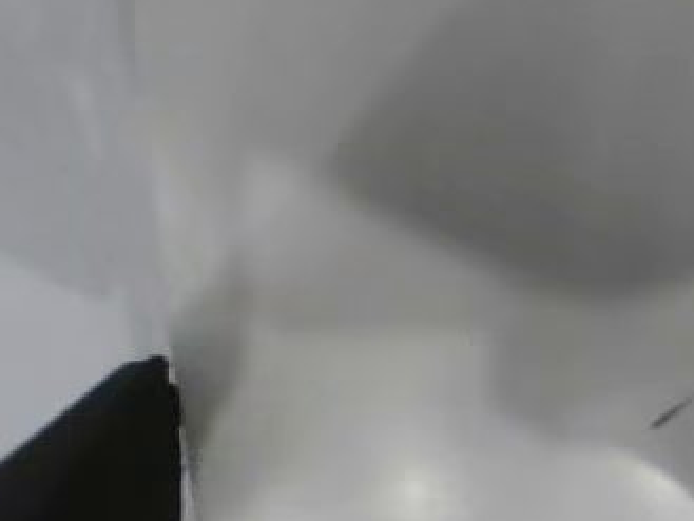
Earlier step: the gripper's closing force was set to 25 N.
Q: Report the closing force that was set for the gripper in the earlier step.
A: The gripper's closing force was set to 25 N.
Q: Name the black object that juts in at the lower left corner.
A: Probably a gripper finger
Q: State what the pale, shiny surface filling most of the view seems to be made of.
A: Smooth plastic or painted metal, hard to tell
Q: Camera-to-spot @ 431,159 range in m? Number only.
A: 0.11
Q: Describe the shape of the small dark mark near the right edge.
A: Short, thin and slanted
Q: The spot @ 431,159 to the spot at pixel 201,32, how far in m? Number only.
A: 0.03
